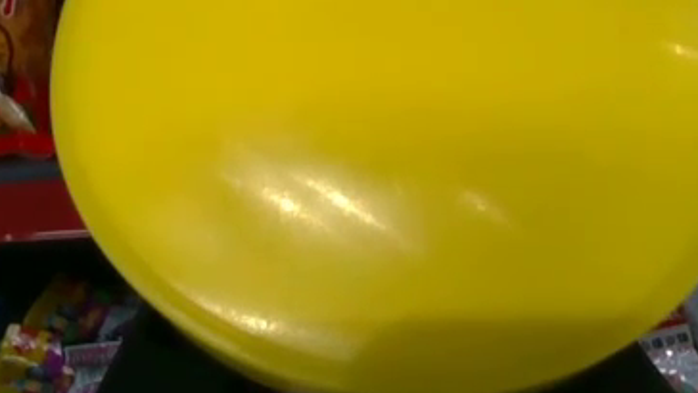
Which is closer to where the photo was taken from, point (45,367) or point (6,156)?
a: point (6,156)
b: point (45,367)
a
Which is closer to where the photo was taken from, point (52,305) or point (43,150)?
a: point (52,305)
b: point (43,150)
b
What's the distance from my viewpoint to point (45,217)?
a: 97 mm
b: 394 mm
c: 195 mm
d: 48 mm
b
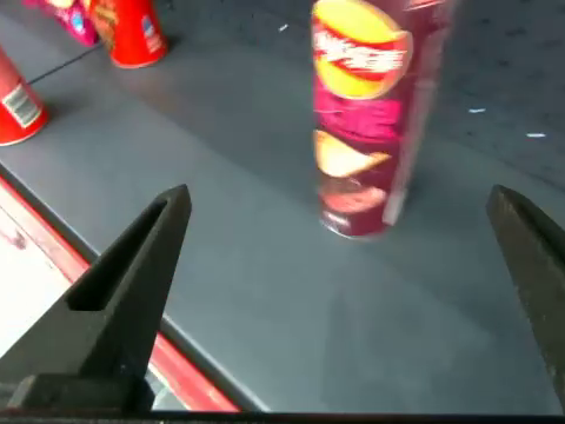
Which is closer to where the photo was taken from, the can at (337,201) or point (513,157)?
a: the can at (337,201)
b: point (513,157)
a
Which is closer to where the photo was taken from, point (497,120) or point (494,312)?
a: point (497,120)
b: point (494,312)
b
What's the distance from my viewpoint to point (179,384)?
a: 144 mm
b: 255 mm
b
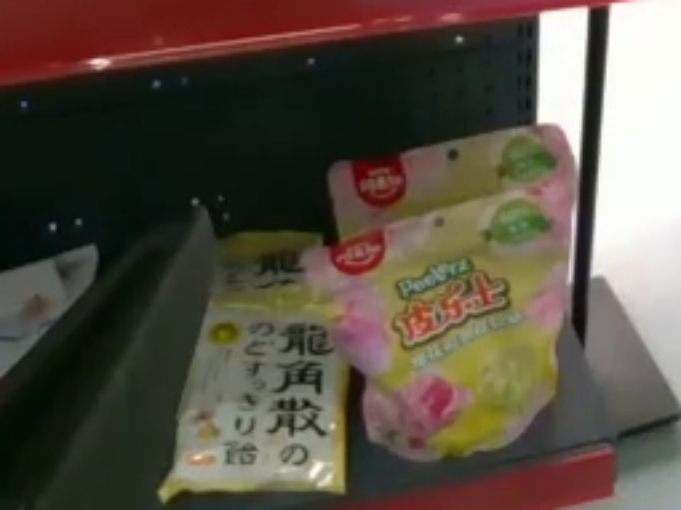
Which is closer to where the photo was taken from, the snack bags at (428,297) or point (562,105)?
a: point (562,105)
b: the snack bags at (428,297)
b
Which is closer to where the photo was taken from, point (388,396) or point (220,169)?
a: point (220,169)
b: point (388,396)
b
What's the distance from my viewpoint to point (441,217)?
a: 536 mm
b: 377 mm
a
